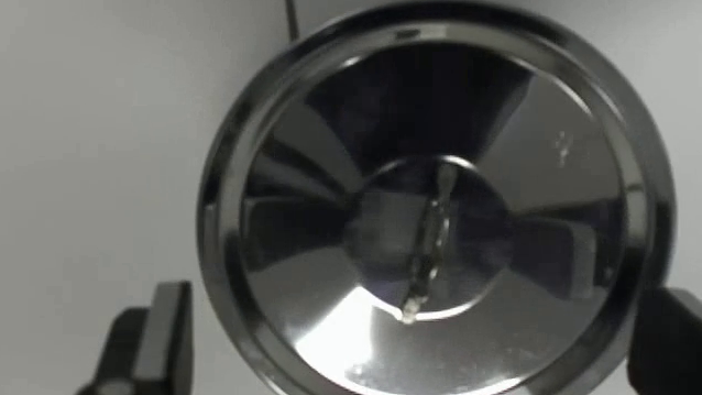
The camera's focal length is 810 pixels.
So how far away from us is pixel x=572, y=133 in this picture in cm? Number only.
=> 17.2
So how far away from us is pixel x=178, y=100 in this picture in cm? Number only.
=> 24.1
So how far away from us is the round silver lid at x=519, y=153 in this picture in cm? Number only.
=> 17.3
